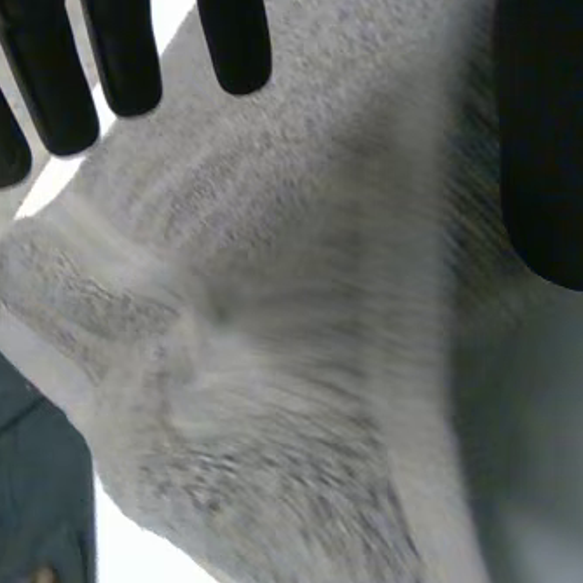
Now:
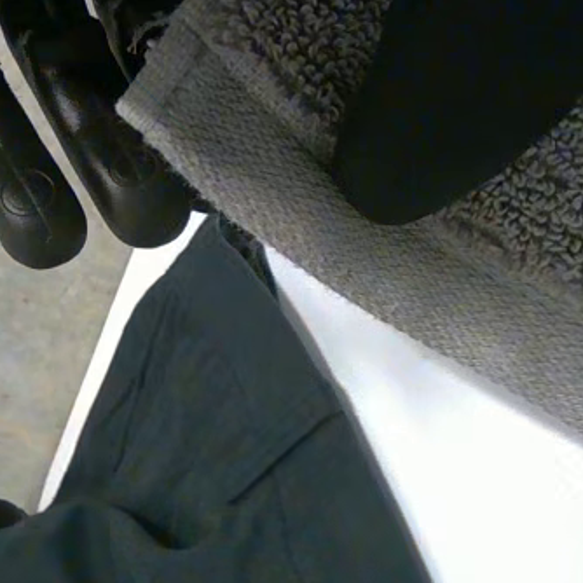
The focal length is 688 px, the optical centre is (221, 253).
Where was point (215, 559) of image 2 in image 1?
out of view
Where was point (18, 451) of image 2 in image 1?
out of view
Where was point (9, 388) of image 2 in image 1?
out of view
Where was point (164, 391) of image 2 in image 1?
out of view
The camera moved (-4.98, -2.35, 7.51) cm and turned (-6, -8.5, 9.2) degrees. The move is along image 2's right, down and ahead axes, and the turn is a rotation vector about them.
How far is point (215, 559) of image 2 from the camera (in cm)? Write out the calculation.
In image 1: out of view, so can't triangulate
Depth ~ 22.2 cm
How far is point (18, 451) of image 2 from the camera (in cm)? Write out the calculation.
In image 1: out of view, so can't triangulate
Depth ~ 58.6 cm
